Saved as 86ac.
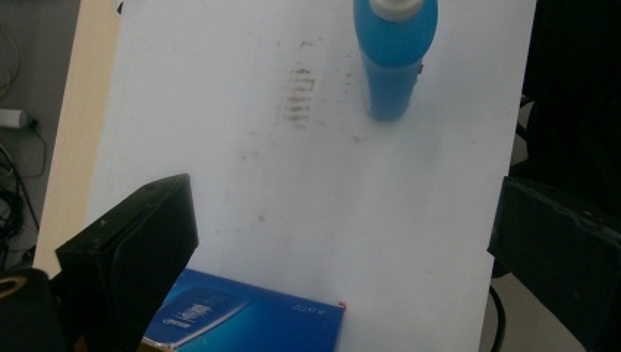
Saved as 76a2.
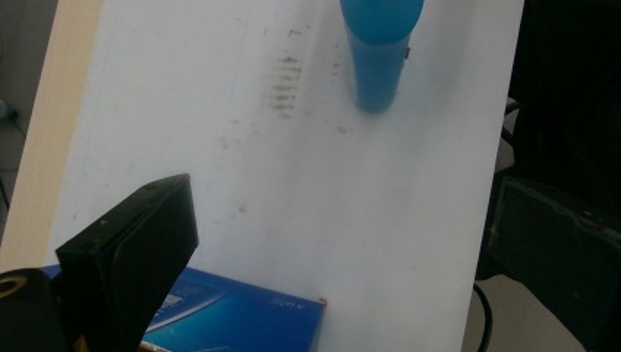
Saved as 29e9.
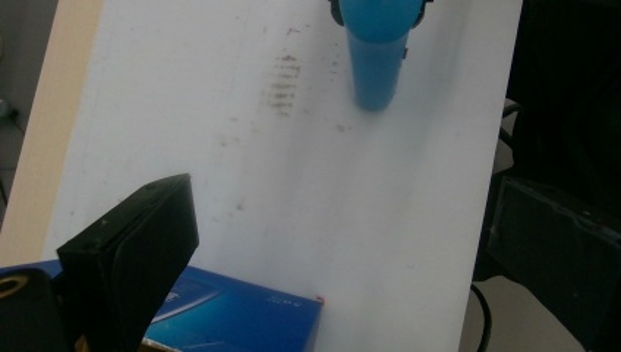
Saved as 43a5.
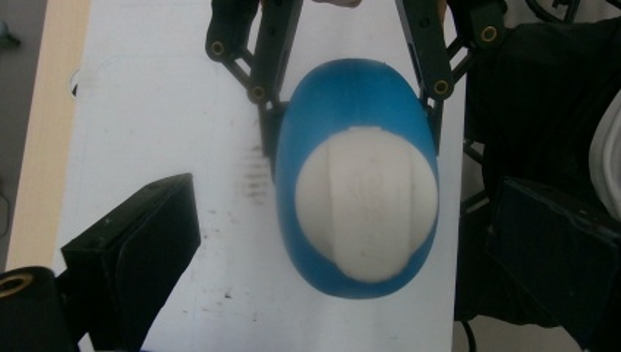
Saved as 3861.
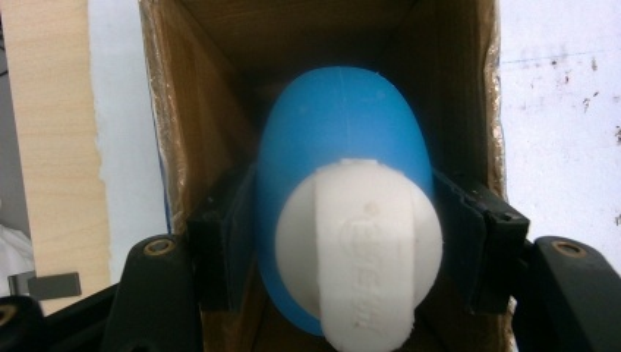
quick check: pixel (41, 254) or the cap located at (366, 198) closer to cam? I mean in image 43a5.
cap located at (366, 198)

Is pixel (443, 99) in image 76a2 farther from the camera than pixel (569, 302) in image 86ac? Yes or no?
Yes.

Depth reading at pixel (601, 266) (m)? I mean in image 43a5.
0.061

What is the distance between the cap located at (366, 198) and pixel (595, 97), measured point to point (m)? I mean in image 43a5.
0.513

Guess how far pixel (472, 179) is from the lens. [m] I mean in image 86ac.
0.337

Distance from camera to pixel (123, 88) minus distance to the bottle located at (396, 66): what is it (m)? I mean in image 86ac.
0.210

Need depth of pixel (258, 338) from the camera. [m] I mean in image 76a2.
0.245

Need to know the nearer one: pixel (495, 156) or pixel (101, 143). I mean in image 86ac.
pixel (495, 156)

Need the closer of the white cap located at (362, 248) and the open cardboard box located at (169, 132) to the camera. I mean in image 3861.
white cap

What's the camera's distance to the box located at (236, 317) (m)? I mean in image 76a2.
0.269

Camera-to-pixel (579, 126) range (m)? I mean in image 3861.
0.251

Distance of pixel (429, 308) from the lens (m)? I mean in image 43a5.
0.347

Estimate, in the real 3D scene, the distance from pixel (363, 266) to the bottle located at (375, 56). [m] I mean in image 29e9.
0.212

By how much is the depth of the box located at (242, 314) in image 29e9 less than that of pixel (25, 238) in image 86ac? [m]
0.978

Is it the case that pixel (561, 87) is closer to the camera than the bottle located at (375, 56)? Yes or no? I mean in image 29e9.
No.

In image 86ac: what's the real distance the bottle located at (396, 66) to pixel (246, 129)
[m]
0.221

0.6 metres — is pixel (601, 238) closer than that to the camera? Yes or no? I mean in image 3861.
Yes.

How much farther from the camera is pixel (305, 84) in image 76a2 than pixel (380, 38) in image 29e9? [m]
0.159

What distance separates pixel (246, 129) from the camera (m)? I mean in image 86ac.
0.386

